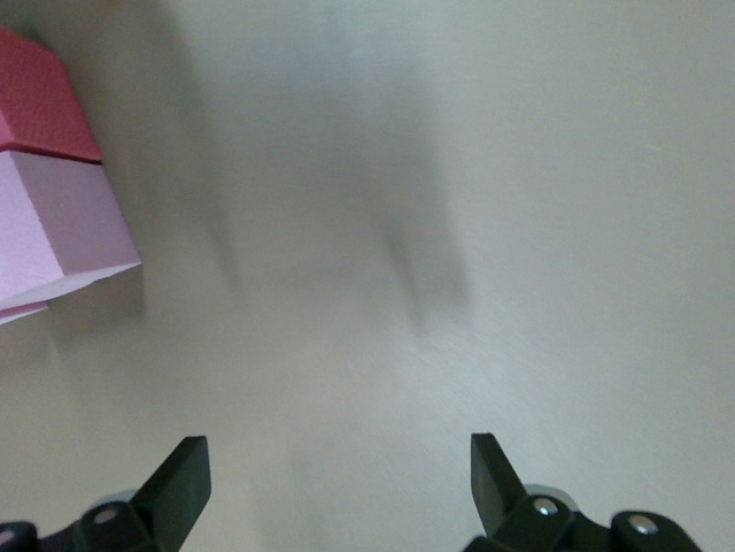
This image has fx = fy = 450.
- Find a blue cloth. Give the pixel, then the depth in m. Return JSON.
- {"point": null, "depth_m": null}
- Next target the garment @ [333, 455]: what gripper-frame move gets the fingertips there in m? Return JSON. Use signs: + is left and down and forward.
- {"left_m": null, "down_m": null, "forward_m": null}
